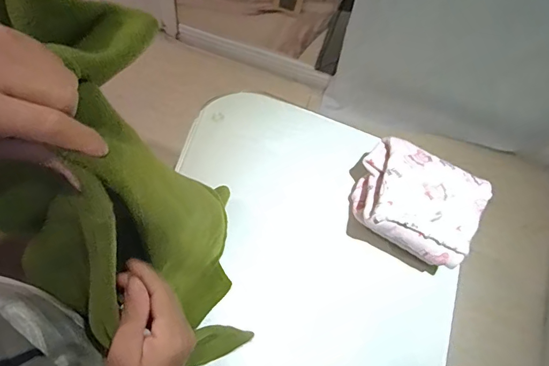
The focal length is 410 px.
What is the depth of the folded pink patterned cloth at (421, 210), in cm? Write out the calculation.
Endpoints: (361, 160), (480, 219)
Physical size ≈ 22.3 cm
Size in the image = √((480 − 361)² + (219 − 160)²) = 133 px
Distance from the camera = focal length × physical size ÷ size in the image = 410 × 22.3 ÷ 133 = 68.7 cm
